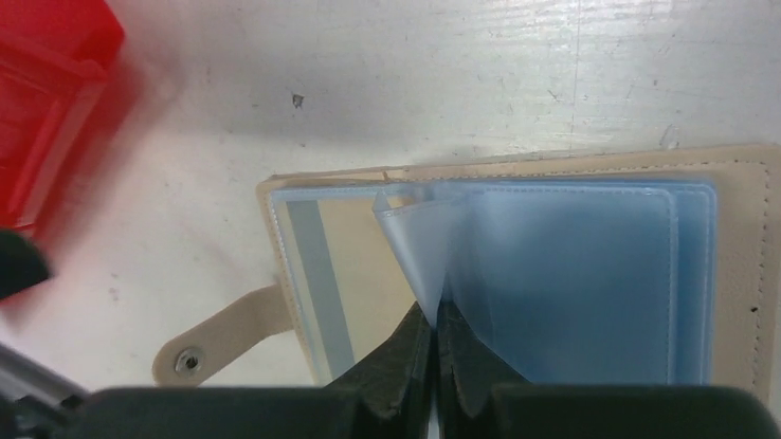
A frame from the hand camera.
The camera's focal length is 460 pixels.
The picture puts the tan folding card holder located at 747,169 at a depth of 10.0cm.
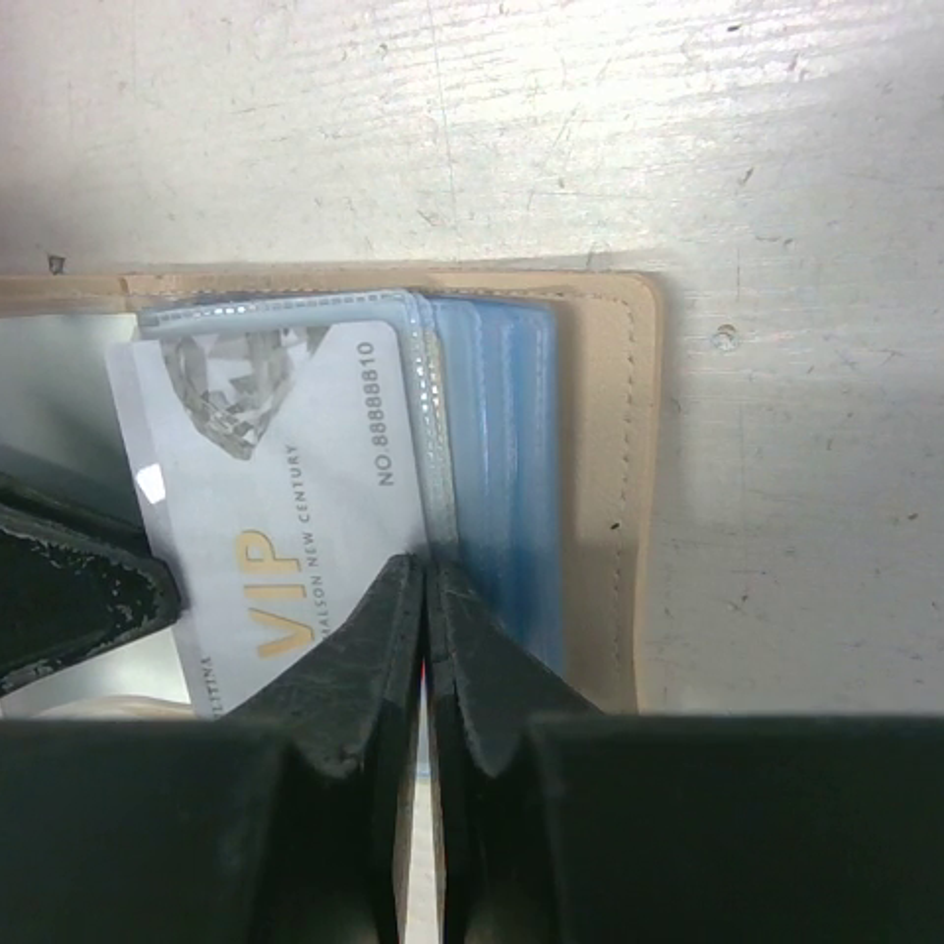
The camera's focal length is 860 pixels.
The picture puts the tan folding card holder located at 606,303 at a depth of 12.9cm.
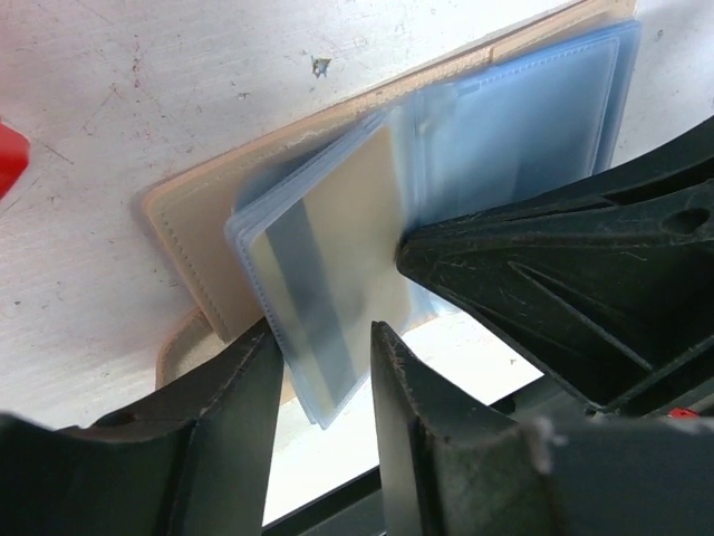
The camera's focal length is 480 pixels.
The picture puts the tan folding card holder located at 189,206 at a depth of 12.3cm.
